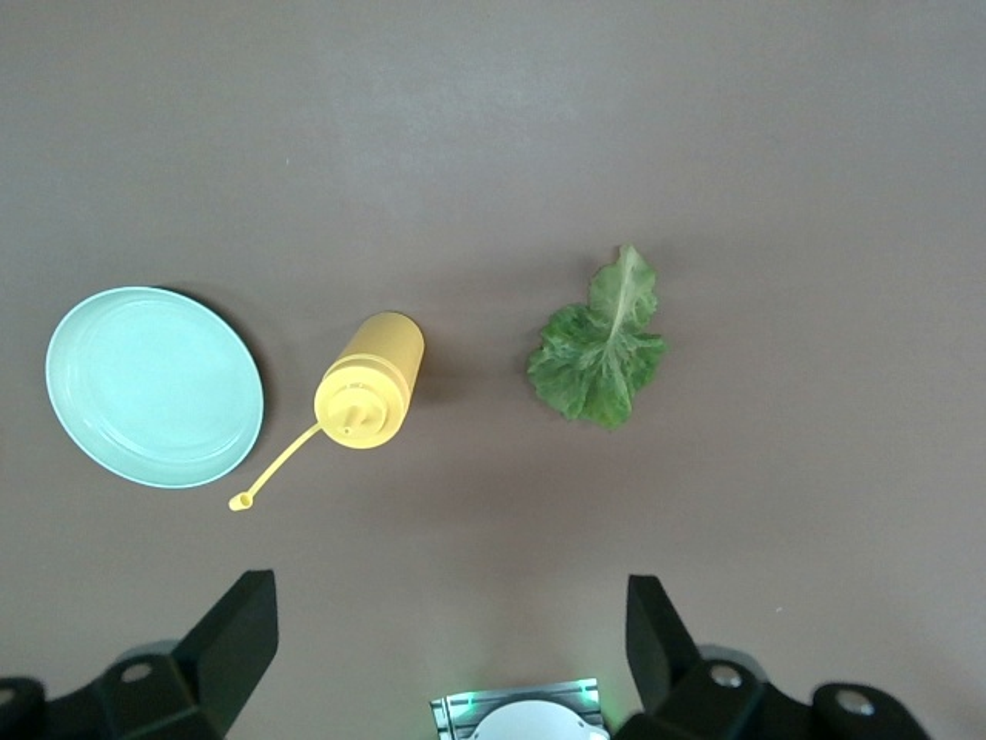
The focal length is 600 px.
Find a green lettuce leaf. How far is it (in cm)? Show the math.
Position in the image: (596, 355)
Opposite edges: (561, 413), (650, 268)
Span in the image = sqrt((650 - 561)^2 + (413 - 268)^2) = 170 px
Physical span ≈ 15.7 cm
Distance from the camera = focal length * physical span / span in the image = 600 * 15.7 / 170 = 55.4 cm
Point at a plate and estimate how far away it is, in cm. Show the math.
Position in the image: (156, 389)
Opposite edges: (76, 308), (234, 466)
Span in the image = sqrt((234 - 76)^2 + (466 - 308)^2) = 223 px
Physical span ≈ 19.7 cm
Distance from the camera = focal length * physical span / span in the image = 600 * 19.7 / 223 = 53.0 cm
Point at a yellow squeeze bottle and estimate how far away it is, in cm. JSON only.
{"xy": [364, 392], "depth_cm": 39.7}
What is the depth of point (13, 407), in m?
0.579
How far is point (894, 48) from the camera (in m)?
0.484
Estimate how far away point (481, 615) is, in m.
0.662
